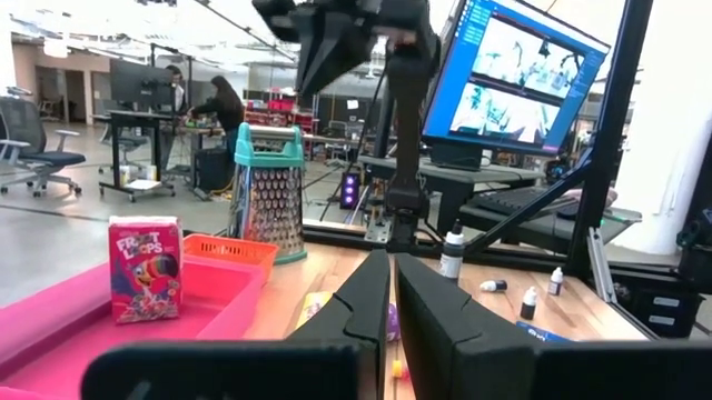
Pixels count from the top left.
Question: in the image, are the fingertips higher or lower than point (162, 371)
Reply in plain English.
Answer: In the image, the fingertips appear higher than point (162, 371).

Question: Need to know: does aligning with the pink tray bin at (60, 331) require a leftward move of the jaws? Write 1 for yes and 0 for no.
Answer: 1

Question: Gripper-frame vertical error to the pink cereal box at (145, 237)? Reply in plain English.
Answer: The gripper should go 11.4 cm down.

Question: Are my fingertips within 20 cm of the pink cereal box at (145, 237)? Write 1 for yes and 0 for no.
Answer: 0

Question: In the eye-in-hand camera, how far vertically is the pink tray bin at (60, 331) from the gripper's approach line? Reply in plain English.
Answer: Approximately 19.4 cm down.

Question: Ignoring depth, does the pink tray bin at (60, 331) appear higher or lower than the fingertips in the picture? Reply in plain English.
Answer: The pink tray bin at (60, 331) is lower in the picture.

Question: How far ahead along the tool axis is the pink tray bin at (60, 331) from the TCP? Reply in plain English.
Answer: Around 20.2 cm forward.

